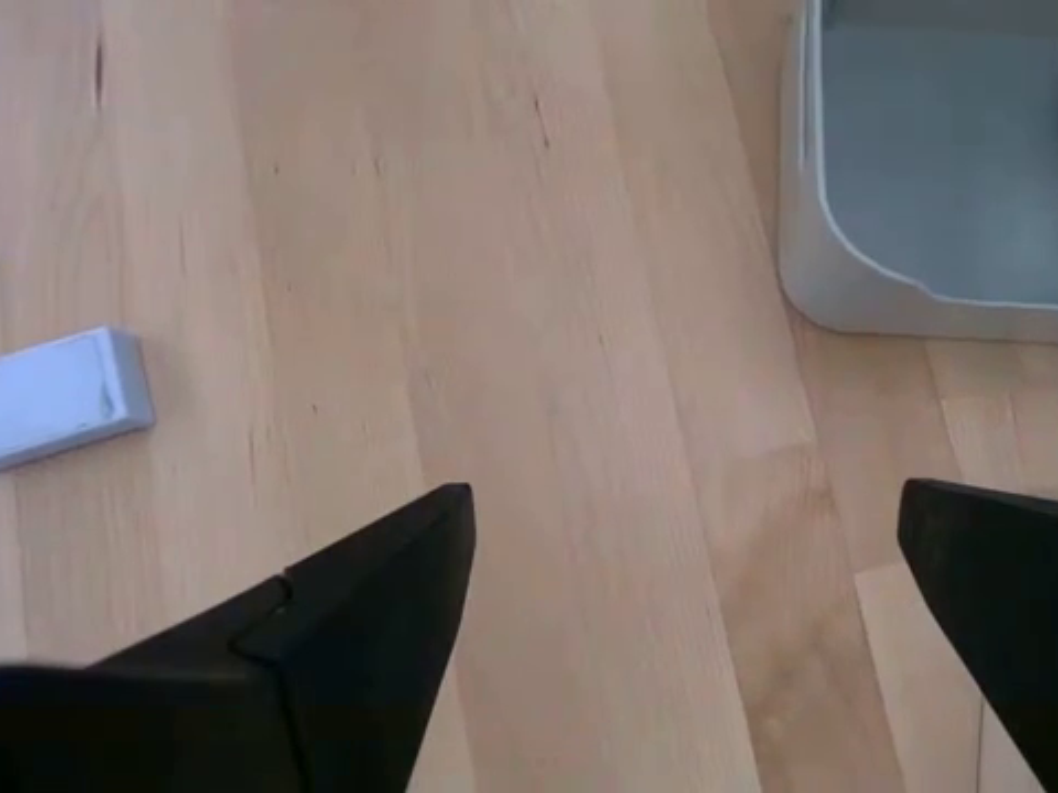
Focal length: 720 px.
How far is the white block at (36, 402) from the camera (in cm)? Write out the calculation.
Actual size: about 3.7 cm
Opposite edges: (22, 351), (52, 454)
Size in the image = sqrt((52 - 22)^2 + (454 - 351)^2) = 107 px
Distance from the camera = focal length * actual size / size in the image = 720 * 3.7 / 107 = 24.9 cm
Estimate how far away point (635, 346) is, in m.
0.263
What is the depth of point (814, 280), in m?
0.226
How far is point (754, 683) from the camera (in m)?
0.245
